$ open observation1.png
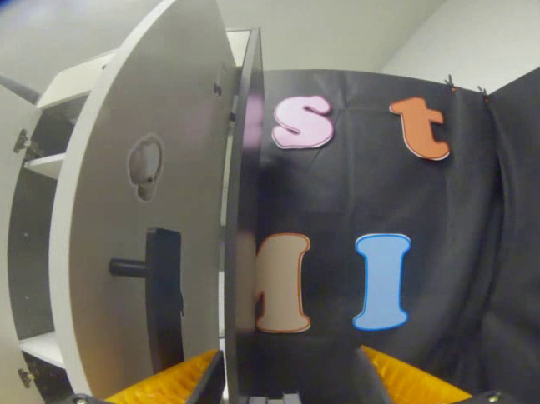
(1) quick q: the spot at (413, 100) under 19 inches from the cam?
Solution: Nope.
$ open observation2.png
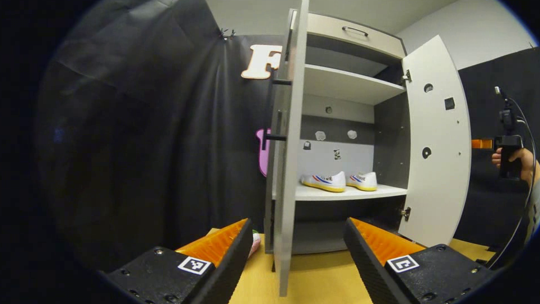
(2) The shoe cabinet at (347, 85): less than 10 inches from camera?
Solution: Nope.
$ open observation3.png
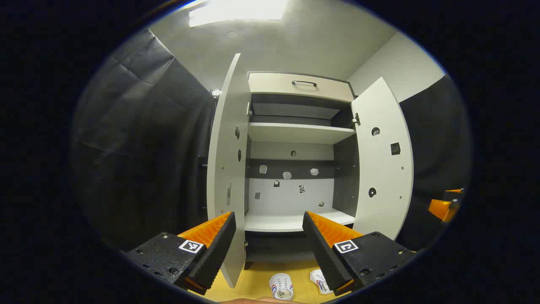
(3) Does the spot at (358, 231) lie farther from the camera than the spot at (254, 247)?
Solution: Nope.
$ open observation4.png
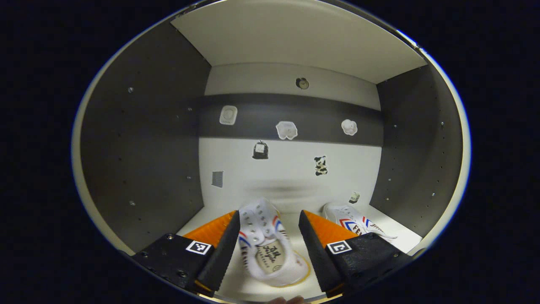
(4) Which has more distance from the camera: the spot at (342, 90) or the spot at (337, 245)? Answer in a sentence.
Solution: The spot at (342, 90) is further away.
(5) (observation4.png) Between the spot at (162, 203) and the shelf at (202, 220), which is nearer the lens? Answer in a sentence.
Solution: The spot at (162, 203) is closer to the camera.
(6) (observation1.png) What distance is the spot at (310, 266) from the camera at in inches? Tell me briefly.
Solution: Roughly 28.1 inches from the viewpoint.
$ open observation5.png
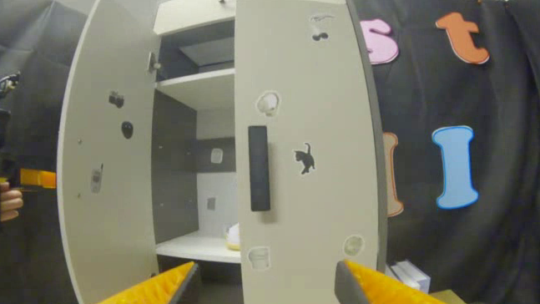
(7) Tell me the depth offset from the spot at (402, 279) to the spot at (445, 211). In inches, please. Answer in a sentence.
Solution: That's about 10.9 inches.
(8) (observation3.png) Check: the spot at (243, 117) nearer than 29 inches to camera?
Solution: Yep.
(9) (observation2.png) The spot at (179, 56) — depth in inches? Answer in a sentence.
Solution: Its depth is about 22.0 inches.
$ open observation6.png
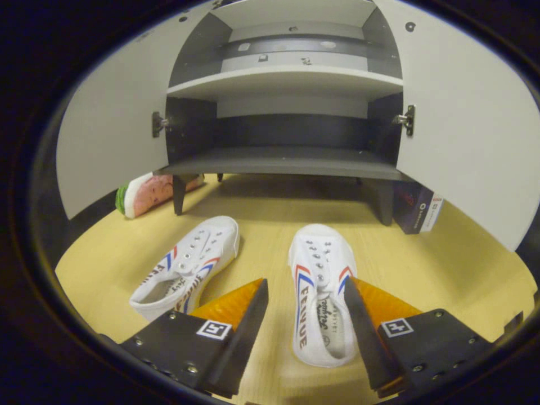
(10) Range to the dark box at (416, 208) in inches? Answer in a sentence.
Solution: The dark box at (416, 208) sits about 10.8 inches away.
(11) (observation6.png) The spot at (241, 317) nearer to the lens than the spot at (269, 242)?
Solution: Yep.
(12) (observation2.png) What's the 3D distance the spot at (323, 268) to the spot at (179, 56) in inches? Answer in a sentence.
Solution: That's roughly 41.0 inches.
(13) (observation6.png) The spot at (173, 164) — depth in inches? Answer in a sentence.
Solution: I'd say 14.4 inches.
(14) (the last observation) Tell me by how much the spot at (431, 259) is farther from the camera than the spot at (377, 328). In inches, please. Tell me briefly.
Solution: Looks like 6.7 inches.
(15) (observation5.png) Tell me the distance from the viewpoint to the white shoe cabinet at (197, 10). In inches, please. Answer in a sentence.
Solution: It's roughly 24.6 inches from the lens.
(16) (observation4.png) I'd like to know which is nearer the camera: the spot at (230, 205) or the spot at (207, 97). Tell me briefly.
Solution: Looks like the spot at (207, 97).
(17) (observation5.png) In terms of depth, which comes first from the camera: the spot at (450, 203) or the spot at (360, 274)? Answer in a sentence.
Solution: The closer one is the spot at (360, 274).
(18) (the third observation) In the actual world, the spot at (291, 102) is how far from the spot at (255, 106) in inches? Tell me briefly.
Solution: Around 7.3 inches, point to point.
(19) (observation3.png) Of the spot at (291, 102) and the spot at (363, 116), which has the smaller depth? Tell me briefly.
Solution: The spot at (363, 116), it seems.
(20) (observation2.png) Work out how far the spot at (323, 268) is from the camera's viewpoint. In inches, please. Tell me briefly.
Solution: 19.0 inches, roughly.
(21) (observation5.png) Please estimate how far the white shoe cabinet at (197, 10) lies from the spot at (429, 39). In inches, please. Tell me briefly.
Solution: ~34.5 inches
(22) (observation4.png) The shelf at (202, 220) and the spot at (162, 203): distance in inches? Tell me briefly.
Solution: Roughly 4.8 inches.
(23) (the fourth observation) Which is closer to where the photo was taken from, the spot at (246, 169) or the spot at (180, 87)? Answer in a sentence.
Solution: The spot at (180, 87) is closest.
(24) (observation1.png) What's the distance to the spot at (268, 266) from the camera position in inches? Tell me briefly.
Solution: 27.8 inches from the camera.
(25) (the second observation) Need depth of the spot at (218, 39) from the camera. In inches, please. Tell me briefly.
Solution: Roughly 33.3 inches from the viewpoint.
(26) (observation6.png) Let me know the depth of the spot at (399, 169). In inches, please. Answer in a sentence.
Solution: It's about 10.5 inches away.
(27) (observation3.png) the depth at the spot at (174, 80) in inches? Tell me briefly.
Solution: Roughly 20.8 inches.
